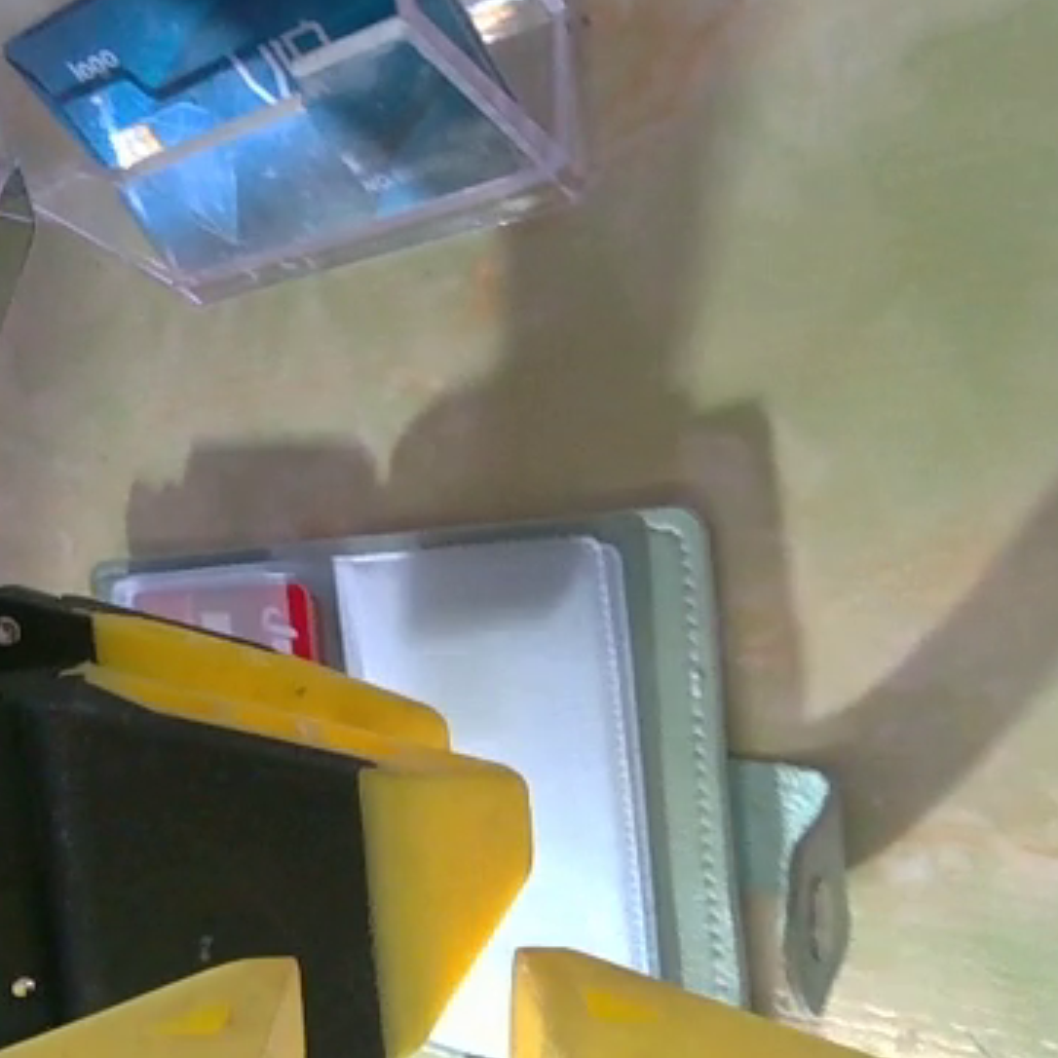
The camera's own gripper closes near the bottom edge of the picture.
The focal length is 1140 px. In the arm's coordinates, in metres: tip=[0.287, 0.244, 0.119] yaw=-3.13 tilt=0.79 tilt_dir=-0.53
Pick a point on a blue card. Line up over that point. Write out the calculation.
Blue card: at (217, 42)
Where the gripper would land: (862, 762)
Error right in the image ≈ -0.092 m
Error up in the image ≈ 0.121 m
Image right, in the arm's axes = (cos(yaw), sin(yaw)) = (cos(-3.13), sin(-3.13)) = (-1.000, -0.012)
Image up, in the arm's axes = (-sin(yaw), cos(yaw)) = (0.012, -1.000)
Move = error right × image right + error up × image up = -0.092 × (-1.000, -0.012) + 0.121 × (0.012, -1.000) = (0.093, -0.120) m
Target = tip + move = (0.287, 0.244) + (0.093, -0.120) = (0.380, 0.124) m
Distance to move = √(0.093² + (-0.120)²) = 0.152 m
Lined up already (within 0.02 m)? 0.152 ≥ 0.02, so no
